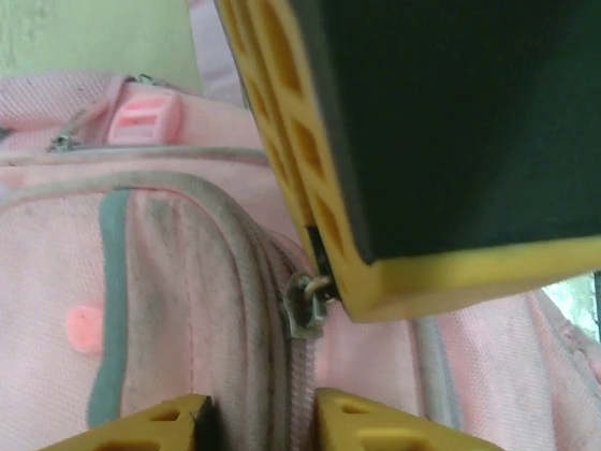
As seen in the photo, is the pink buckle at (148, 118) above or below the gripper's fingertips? above
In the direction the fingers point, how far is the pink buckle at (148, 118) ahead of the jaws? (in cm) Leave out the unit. 12.9
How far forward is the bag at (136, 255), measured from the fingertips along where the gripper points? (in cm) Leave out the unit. 3.5
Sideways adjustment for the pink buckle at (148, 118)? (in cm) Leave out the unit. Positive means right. -5.0
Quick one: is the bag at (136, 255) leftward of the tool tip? yes
